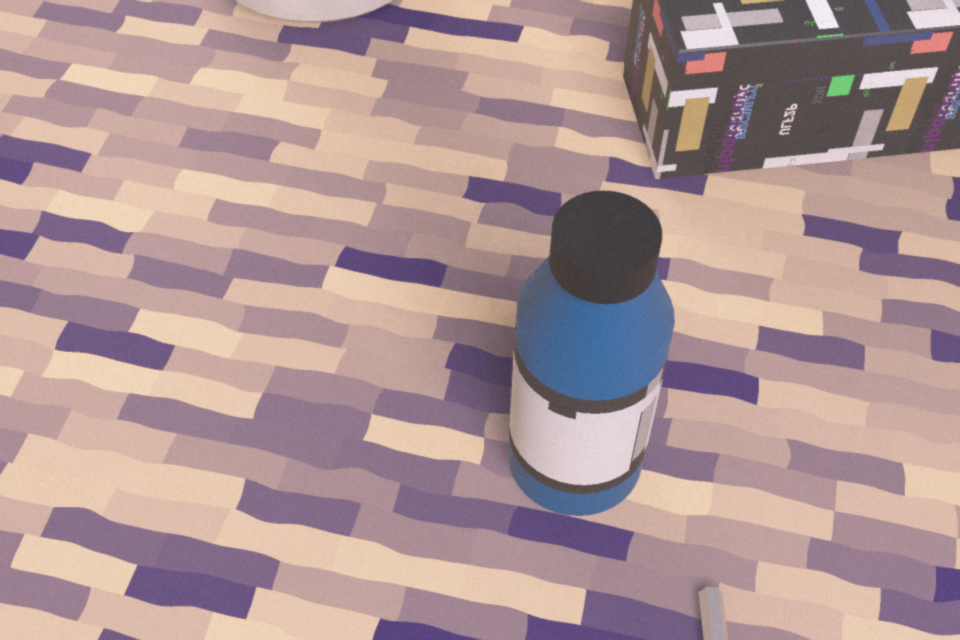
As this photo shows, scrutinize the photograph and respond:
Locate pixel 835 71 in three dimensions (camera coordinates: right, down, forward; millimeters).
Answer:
(136, -95, 474)

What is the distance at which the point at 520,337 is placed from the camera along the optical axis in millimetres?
361

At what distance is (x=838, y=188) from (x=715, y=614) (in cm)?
20.2

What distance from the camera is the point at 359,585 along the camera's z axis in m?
0.399

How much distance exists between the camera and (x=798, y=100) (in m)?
0.483

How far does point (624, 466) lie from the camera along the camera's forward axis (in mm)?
396

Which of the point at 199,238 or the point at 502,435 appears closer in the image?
the point at 502,435

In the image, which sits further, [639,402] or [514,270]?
[514,270]

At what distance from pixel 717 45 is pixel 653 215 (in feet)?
0.472

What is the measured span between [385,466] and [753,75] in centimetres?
20.2

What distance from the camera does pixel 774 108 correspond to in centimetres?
48.5

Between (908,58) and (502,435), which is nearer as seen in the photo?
(502,435)

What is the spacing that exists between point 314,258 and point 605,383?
168 millimetres

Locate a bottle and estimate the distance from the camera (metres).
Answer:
(589,356), 0.346 metres

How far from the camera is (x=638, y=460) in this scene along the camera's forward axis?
40.3cm

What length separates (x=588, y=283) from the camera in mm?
330

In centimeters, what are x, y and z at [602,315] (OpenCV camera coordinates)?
(3.4, -0.1, 34.0)

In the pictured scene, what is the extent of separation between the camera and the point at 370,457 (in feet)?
1.402
